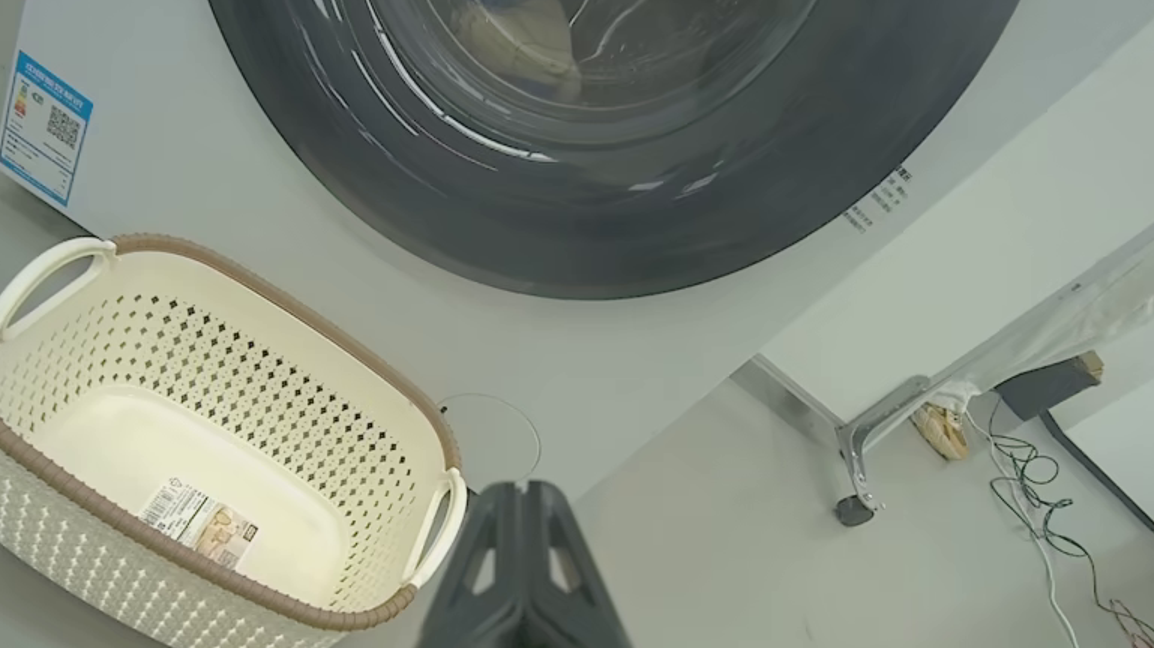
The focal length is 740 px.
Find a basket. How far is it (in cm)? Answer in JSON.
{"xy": [182, 407], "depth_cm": 58.8}
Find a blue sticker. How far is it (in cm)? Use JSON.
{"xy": [48, 110], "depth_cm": 56.6}
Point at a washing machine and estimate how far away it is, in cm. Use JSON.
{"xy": [549, 107], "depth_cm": 51.7}
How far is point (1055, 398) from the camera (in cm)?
311.3
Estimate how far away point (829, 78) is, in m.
0.429
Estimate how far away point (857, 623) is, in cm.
109.6
